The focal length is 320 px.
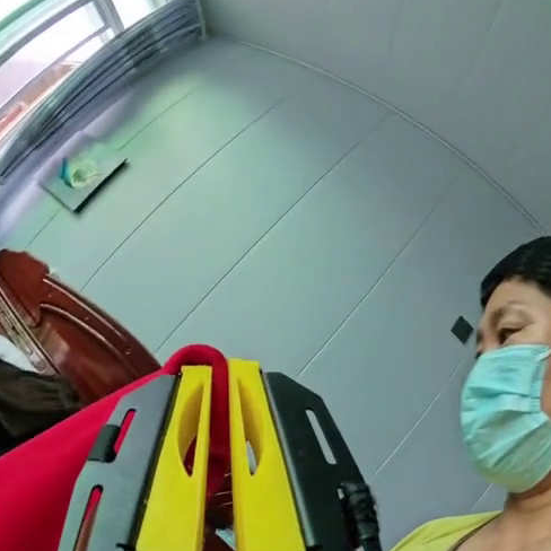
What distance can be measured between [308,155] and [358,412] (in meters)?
1.449

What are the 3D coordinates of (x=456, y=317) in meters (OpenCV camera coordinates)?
(0.981, 0.170, 1.597)

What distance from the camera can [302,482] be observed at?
0.222ft

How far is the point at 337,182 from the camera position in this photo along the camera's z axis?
1.833 m

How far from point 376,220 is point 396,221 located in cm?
12.0

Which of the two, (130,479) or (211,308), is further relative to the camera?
(211,308)

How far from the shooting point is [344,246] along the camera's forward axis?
1.696m

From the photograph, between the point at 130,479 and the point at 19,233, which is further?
the point at 19,233

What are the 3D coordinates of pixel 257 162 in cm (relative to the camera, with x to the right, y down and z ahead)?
(-8.5, -67.5, 188.3)

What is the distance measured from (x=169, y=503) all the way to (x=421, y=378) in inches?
65.65

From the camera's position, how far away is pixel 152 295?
5.182 ft

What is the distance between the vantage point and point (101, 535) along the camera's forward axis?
0.044 metres

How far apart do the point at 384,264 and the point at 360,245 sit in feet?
0.515

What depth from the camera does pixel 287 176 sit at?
1.847 m

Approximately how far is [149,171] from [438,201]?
1722 millimetres

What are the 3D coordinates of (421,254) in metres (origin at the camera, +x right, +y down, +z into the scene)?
(0.797, -0.146, 1.703)

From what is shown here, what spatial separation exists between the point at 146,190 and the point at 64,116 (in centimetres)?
87.5

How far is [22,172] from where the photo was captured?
170.7cm

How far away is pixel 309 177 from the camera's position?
184.6 centimetres

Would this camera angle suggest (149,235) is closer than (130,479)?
No

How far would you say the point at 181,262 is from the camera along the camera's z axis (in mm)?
1650
